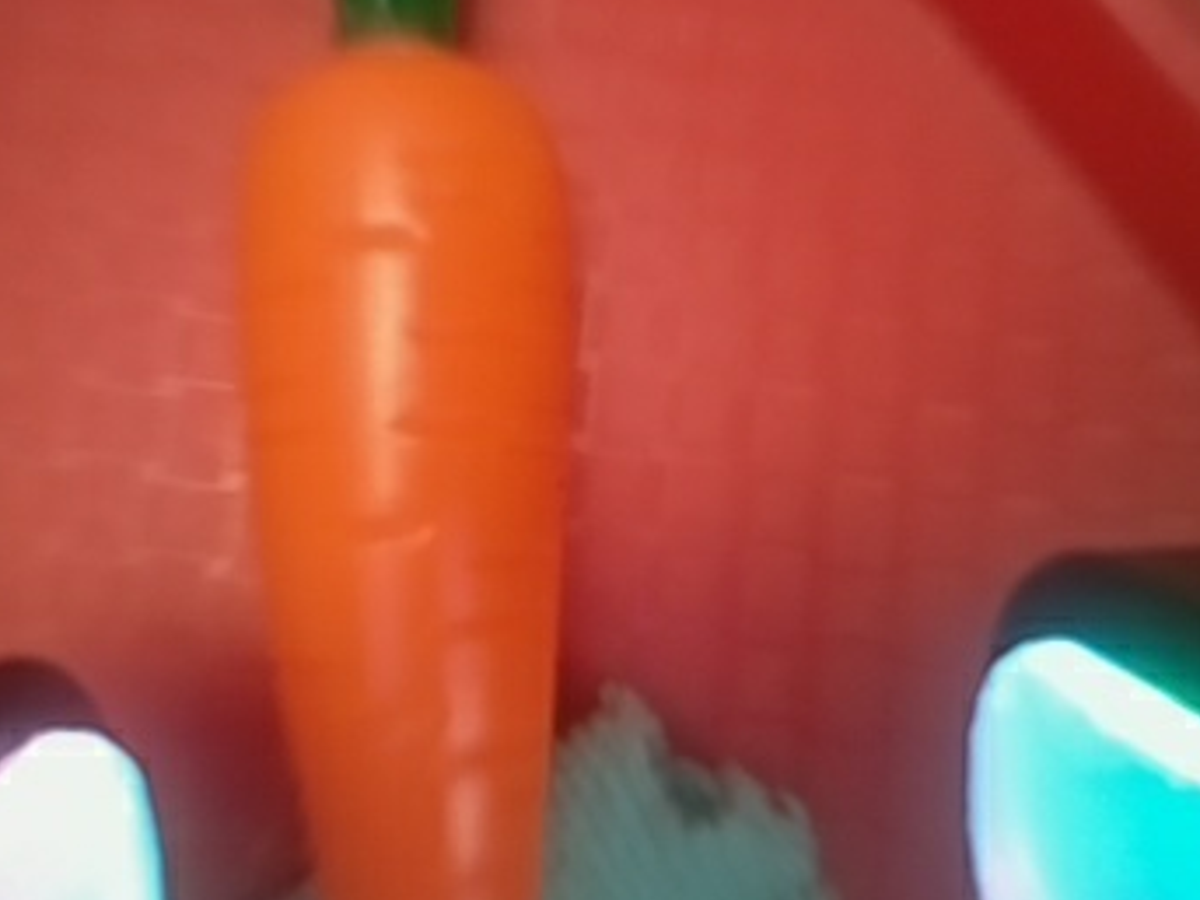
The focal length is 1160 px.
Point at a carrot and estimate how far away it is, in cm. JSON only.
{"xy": [407, 520], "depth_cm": 9.9}
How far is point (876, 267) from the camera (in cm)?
12.5
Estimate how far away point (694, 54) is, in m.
0.129
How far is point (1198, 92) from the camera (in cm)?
11.4
